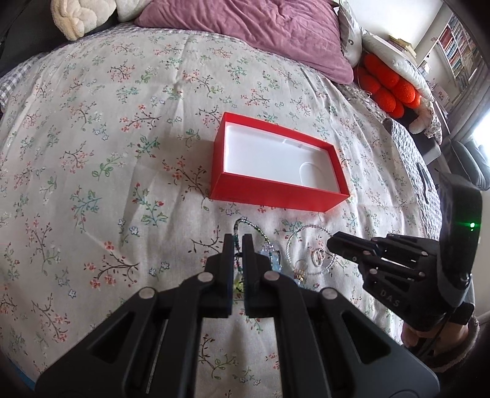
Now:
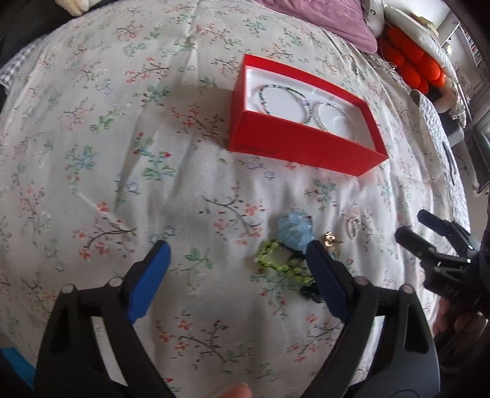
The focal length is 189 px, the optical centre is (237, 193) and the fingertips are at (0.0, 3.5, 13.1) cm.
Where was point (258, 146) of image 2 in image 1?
[234, 196]
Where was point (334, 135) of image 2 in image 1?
[298, 187]
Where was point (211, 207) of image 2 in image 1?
[197, 247]
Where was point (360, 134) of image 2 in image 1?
[326, 176]
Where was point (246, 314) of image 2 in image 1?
[229, 329]
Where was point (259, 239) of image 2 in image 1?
[236, 271]
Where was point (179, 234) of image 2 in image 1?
[172, 268]
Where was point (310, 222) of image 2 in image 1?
[279, 256]
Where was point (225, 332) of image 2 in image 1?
[213, 344]
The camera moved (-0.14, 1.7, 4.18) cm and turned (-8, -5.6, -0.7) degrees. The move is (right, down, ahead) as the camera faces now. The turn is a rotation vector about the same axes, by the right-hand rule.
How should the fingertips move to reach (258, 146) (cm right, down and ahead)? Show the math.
Match in image 1: (234, 196)
Lens distortion: small
With the camera's turn undone = (234, 196) rotated by (8, 5.6, 0.7) degrees = (253, 170)
Parallax in y = 170 − 146 = 24 px
Pixels from centre = 170 − 193 = -23 px
Depth = (focal length × move down − pixels from centre × move ahead) ÷ parallax = (189 × 1.7 − (-23) × 4.18) ÷ 24 = (321.3 − (-96.14)) ÷ 24 = 417.44 ÷ 24 = 17.4 cm
Right of the camera = (x − centre x) × depth ÷ focal length = (258 − 237) × 17.4 ÷ 189 = 1.9 cm
Down from the camera = (y − centre y) × depth ÷ focal length = (146 − 193) × 17.4 ÷ 189 = -4.3 cm
From the fingertips = (right, down, depth) − fingertips = (1.9, -4.3, 17.4) − (0.0, 3.5, 13.1) = (1.9, -7.8, 4.3) cm
Between the fingers? no
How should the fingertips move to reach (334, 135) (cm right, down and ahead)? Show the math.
Match in image 1: (298, 187)
Lens distortion: too large to triangulate
Depth ≈ 14.5 cm
Right of the camera ≈ 8.6 cm
Down from the camera ≈ -5.0 cm
From the fingertips = (right, down, depth) − fingertips = (8.6, -5.0, 14.5) − (0.0, 3.5, 13.1) = (8.6, -8.5, 1.4) cm
Between the fingers? no
